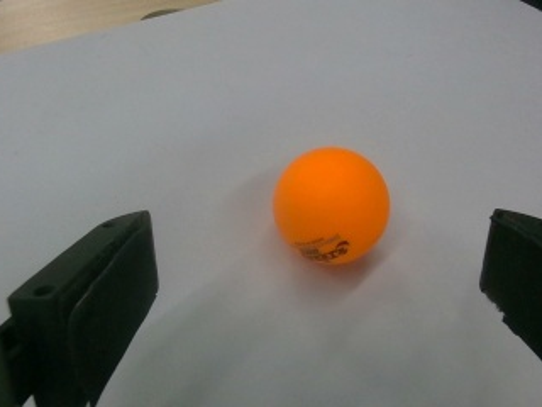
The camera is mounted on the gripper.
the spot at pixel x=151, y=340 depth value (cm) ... 12
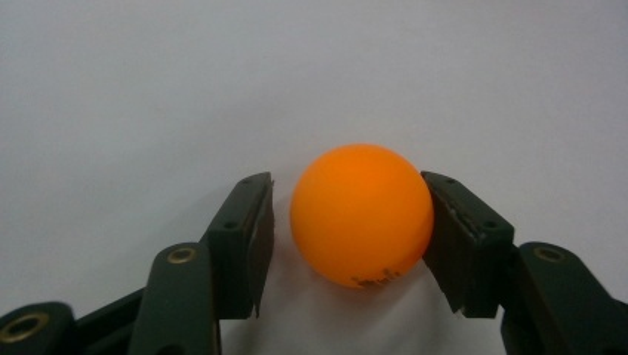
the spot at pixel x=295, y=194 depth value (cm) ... 8
